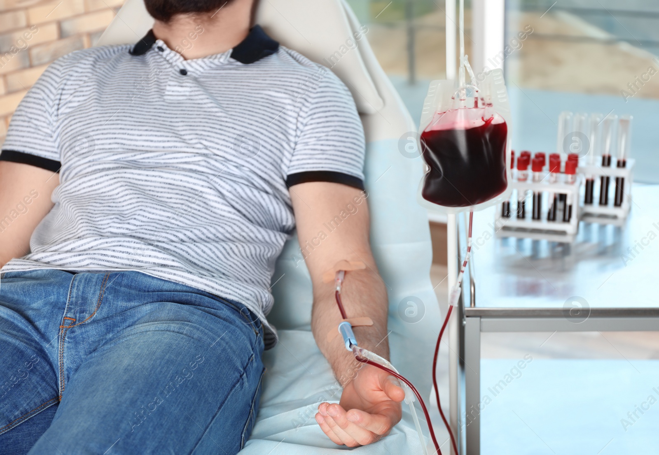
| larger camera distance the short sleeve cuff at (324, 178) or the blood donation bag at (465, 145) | short sleeve cuff |
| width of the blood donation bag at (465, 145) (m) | 0.11 |
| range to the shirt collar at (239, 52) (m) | 1.81 |
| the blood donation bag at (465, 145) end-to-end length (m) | 0.17 |
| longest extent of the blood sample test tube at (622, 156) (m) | 0.17 |
